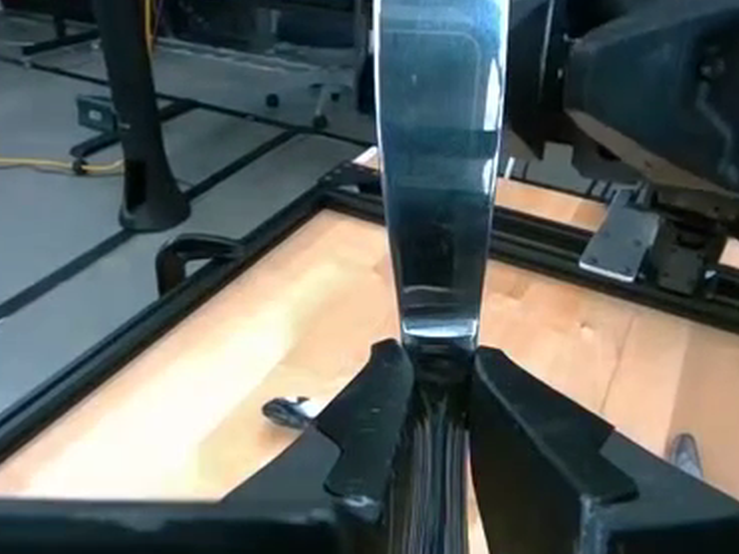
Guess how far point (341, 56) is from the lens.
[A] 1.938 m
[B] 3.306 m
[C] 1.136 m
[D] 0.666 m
B
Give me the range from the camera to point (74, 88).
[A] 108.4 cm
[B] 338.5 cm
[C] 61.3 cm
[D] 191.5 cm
B
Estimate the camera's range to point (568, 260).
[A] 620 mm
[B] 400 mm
A
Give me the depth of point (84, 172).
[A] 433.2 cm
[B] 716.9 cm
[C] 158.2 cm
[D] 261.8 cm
D
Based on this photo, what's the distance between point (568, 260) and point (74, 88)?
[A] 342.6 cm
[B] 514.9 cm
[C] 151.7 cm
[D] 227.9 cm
A
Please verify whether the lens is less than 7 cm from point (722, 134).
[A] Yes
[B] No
B
